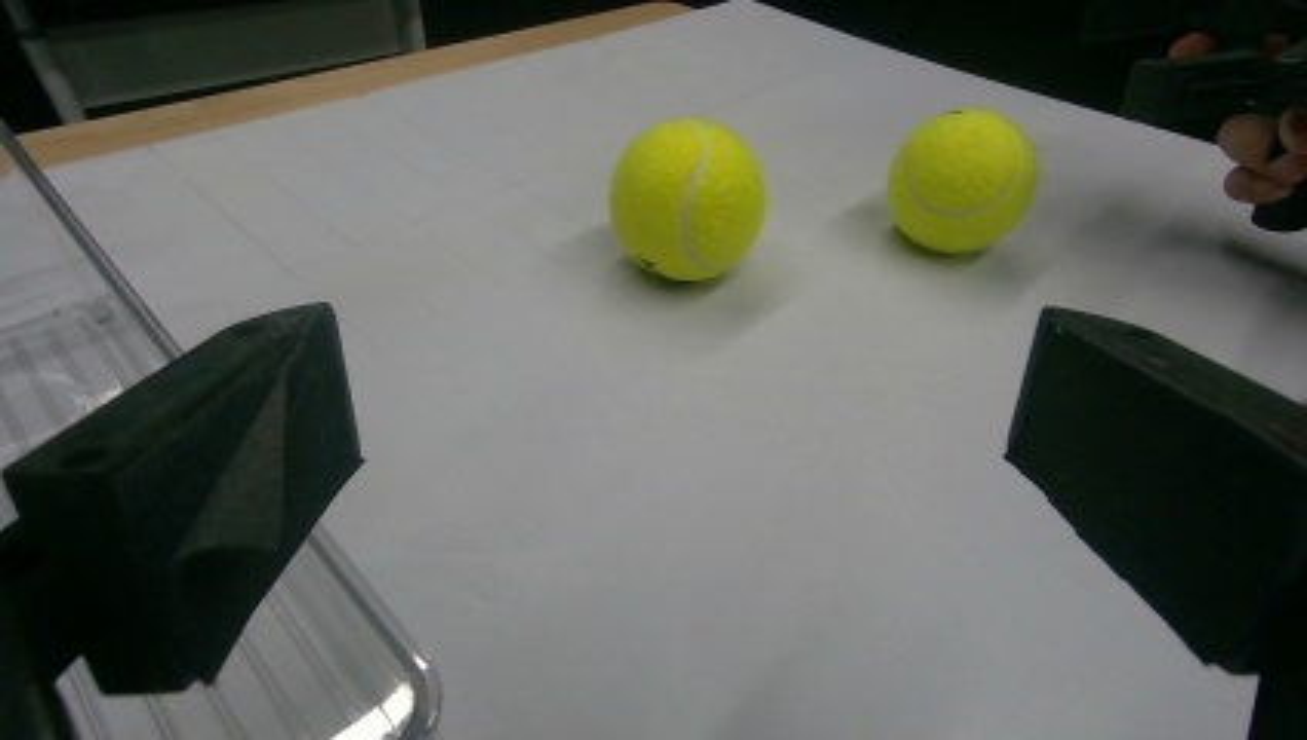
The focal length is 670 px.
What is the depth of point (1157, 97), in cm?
26.8
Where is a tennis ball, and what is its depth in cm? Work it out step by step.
Pixel: (688, 192)
Endpoints: (687, 118), (687, 279)
Apparent size = 279 − 118 = 161 px
Actual size ≈ 6.3 cm
Distance = focal length × actual size / apparent size = 670 × 6.3 / 161 = 26.2 cm
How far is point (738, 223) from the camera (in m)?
0.270
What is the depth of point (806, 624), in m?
0.183
